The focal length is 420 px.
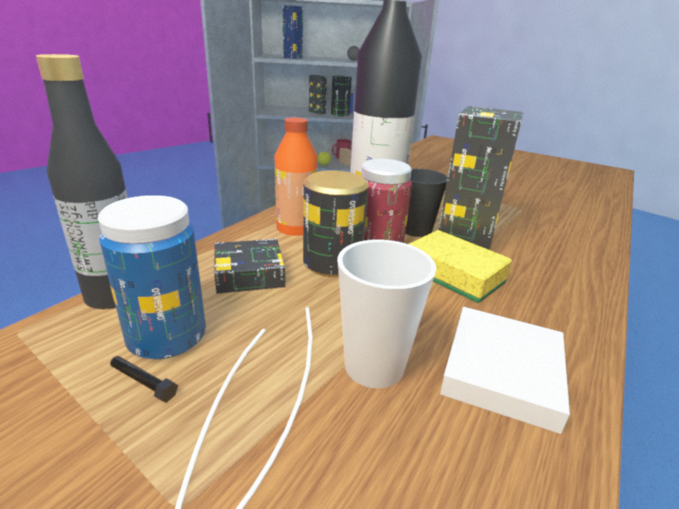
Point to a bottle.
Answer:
[292, 175]

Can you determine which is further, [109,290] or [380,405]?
[109,290]

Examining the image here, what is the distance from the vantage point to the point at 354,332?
1.084 ft

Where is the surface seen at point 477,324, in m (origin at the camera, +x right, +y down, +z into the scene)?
(0.130, 0.066, 0.401)

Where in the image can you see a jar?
(154, 275)

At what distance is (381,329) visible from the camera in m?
0.316

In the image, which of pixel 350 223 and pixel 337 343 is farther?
pixel 350 223

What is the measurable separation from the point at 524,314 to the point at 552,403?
15.3 cm

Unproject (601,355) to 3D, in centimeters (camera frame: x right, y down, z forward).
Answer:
(25.0, 9.6, 40.6)

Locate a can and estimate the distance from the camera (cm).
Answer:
(332, 218), 46.5 cm

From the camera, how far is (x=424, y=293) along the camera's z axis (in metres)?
0.311

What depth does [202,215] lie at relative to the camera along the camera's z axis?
2.266 m

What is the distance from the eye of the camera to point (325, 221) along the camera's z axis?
0.469m

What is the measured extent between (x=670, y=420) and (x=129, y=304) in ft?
4.771

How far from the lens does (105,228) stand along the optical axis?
1.029ft

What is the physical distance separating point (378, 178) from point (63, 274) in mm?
1664

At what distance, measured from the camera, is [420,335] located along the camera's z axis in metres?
0.418

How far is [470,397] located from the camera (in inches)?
13.40

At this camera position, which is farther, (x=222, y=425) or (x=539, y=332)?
(x=539, y=332)

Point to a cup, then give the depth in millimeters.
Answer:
[380,308], 304 millimeters

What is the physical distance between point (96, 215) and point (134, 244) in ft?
0.329
